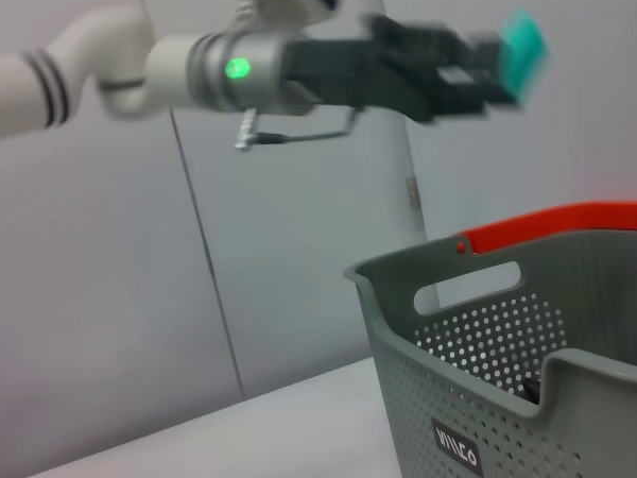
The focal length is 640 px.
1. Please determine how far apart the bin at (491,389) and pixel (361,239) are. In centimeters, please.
approx. 54.2 cm
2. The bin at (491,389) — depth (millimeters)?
approx. 337 mm
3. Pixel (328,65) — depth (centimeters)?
approx. 45.9 cm
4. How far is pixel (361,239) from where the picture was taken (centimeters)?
approx. 87.2 cm
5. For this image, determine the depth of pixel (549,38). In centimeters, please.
approx. 81.1 cm
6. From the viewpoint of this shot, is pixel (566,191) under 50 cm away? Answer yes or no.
no
